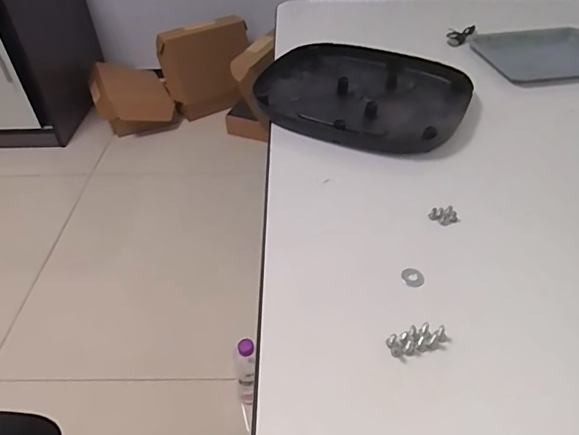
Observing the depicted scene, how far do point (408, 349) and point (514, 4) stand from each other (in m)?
0.70

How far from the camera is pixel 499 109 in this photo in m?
0.47

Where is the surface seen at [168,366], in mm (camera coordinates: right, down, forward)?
(-408, 501, 1511)

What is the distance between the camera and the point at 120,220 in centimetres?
160.9

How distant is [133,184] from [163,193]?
0.354 ft

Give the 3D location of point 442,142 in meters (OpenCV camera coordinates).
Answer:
(0.146, -0.072, 0.431)

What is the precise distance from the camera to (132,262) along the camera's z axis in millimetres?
1606

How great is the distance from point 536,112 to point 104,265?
1474mm

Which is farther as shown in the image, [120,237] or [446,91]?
[120,237]

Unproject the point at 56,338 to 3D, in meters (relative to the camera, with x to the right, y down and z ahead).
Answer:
(-0.793, 0.413, 1.529)

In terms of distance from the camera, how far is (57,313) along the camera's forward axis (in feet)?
5.05

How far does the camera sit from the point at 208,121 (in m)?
1.79

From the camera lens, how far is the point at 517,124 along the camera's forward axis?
1.485ft

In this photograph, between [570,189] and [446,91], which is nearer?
[570,189]

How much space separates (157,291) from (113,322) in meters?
0.18

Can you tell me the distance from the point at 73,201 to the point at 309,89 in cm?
134.3

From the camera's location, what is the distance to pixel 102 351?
1.51 metres

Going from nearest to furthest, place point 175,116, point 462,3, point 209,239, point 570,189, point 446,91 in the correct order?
point 570,189
point 446,91
point 462,3
point 209,239
point 175,116

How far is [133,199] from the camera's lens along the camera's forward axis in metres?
1.60

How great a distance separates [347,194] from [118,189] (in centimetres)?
138.1

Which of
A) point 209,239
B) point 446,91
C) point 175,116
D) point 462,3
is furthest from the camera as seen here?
point 175,116

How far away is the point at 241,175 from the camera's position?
62.39 inches

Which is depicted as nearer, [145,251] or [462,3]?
[462,3]
